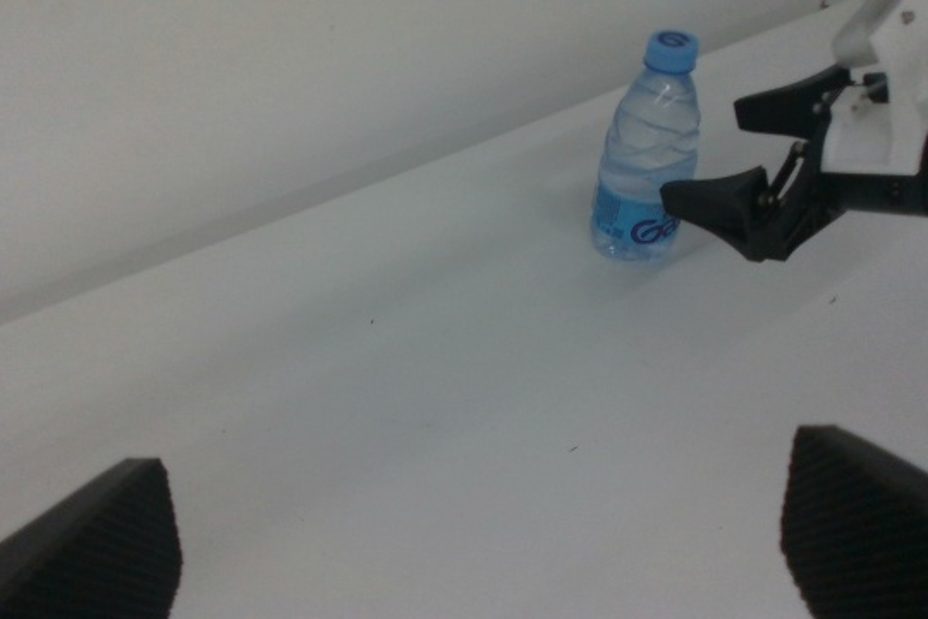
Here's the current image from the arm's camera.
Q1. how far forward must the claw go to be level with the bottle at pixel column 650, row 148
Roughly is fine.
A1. about 41 centimeters

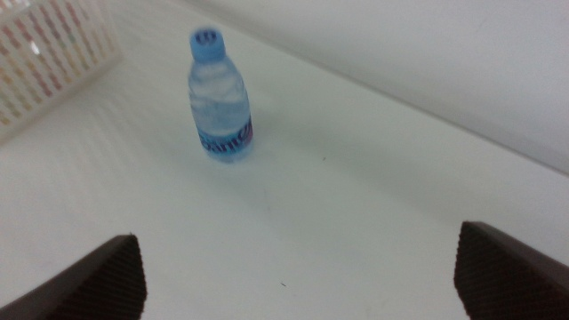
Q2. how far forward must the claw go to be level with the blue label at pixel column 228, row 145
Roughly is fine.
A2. about 35 centimeters

